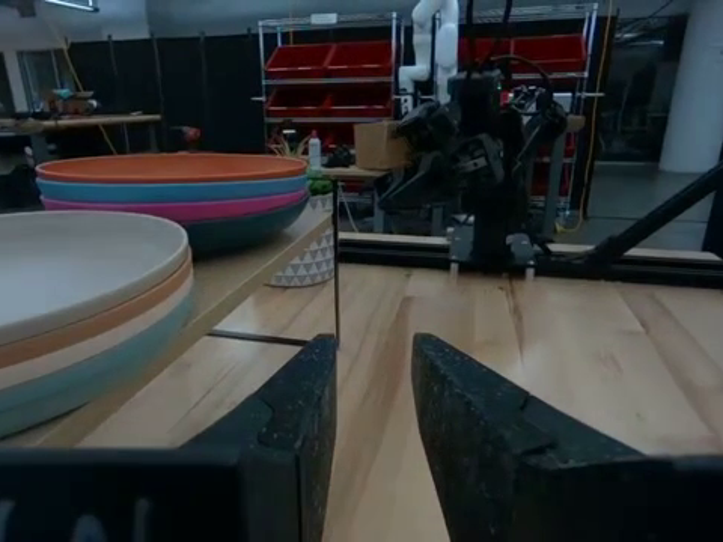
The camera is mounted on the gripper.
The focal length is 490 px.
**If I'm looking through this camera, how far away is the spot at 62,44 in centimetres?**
389.1 cm

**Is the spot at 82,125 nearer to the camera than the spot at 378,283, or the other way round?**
the spot at 378,283

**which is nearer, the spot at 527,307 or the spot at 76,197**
the spot at 76,197

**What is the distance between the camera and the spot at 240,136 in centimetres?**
384.3 cm

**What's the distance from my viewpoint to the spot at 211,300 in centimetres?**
26.1 cm

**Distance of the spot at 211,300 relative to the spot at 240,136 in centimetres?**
384.7 cm

